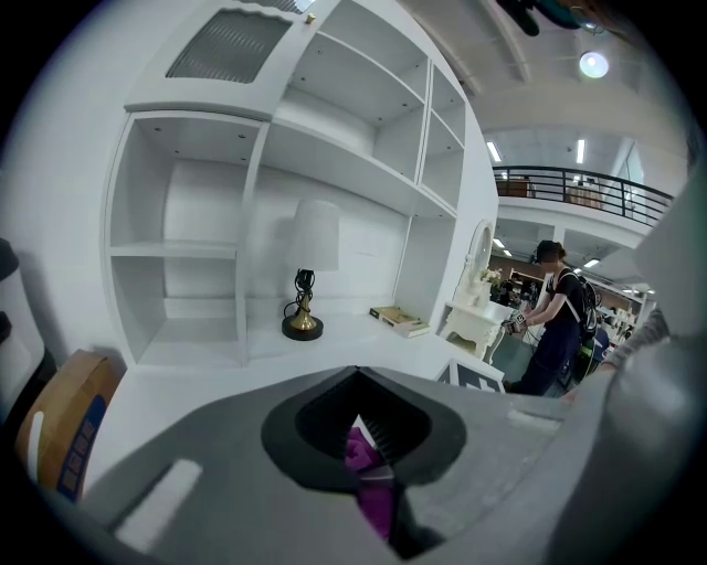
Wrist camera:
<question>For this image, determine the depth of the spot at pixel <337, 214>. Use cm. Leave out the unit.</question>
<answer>42.1</answer>
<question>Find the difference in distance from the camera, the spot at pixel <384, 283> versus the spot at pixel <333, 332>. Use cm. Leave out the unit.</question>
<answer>28.8</answer>
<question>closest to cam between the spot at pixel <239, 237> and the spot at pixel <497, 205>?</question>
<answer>spot at pixel <239, 237></answer>
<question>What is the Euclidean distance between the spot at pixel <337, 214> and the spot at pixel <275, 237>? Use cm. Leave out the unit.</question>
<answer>22.6</answer>
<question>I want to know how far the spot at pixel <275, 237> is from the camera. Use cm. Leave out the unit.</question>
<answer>49.7</answer>
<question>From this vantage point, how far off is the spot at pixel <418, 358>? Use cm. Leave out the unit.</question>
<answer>50.0</answer>
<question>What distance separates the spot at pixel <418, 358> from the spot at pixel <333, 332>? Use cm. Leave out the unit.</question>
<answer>29.3</answer>
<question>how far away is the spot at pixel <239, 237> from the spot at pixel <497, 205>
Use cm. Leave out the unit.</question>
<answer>257.6</answer>
